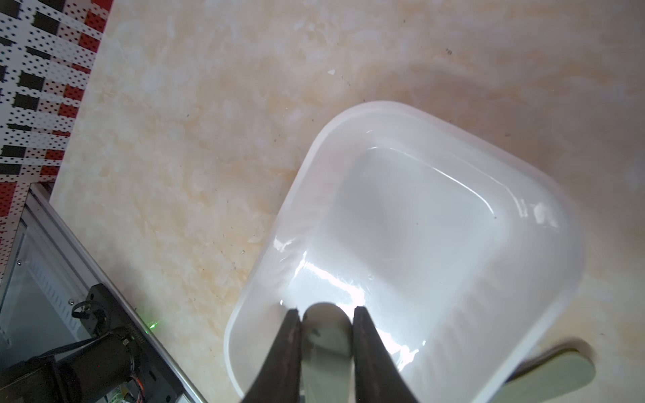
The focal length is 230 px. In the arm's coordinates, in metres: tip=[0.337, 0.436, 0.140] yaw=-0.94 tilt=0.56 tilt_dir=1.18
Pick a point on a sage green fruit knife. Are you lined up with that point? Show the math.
Sage green fruit knife: pixel (326, 336)
Spot straight below the gripper: (324, 327)
Error right in the image ~ 0.005 m
Error up in the image ~ 0.004 m
Image right, in the arm's axes = (cos(yaw), sin(yaw)) = (cos(-0.94), sin(-0.94)) = (0.590, -0.808)
Image up, in the arm's axes = (-sin(yaw), cos(yaw)) = (0.808, 0.590)
Move = error right * image right + error up * image up = 0.005 * (0.590, -0.808) + 0.004 * (0.808, 0.590) = (0.006, -0.002) m
Goal = tip + move = (0.337, 0.436) + (0.006, -0.002) = (0.343, 0.434) m
Distance to move = sqrt(0.006**2 + (-0.002)**2) = 0.006 m
Lined up (within 0.02 m)? 0.006 < 0.02, so yes
